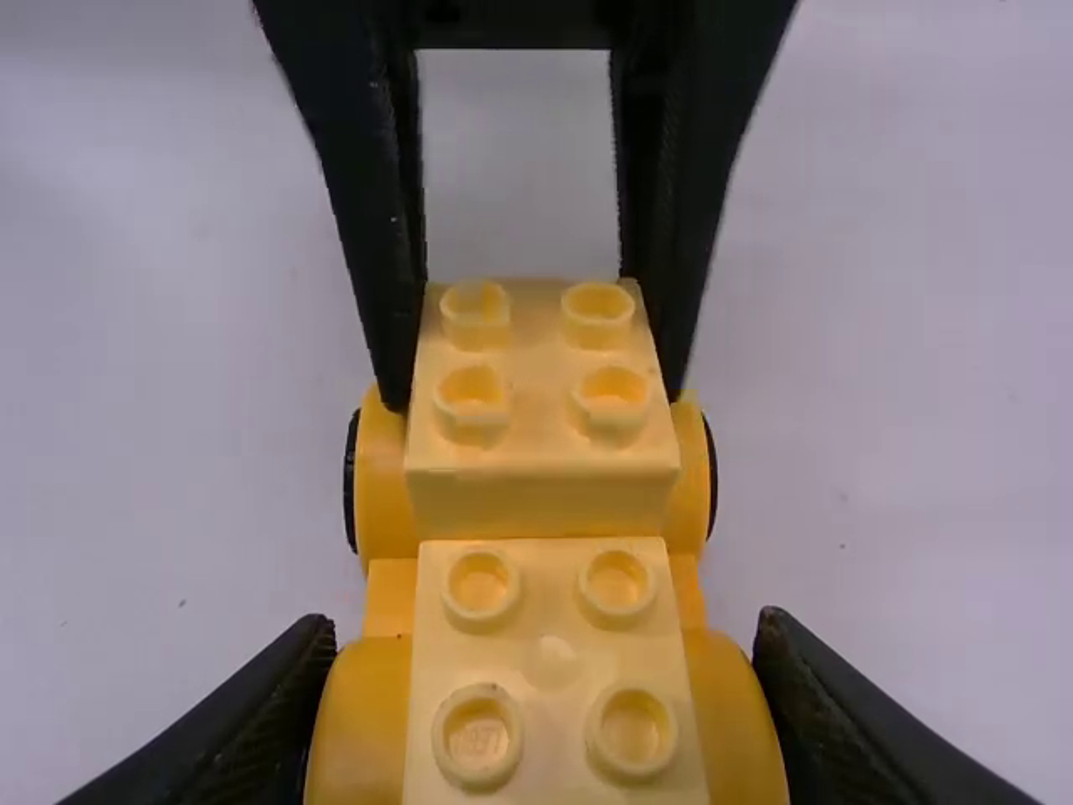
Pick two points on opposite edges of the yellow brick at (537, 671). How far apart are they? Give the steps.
Real size ~ 3.0 cm
Opposite edges: (413, 671), (686, 671)
Size in pixels = 686 - 413 = 273 px
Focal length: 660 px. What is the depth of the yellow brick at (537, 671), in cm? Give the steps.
Distance = focal length * real size / size in pixels = 660 * 3.0 / 273 = 7.3 cm
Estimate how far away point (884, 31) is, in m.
0.284
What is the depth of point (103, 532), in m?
0.124
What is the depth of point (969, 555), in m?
0.130
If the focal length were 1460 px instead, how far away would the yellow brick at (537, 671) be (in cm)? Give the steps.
Distance = focal length * real size / size in pixels = 1460 * 3.0 / 273 = 16.0 cm
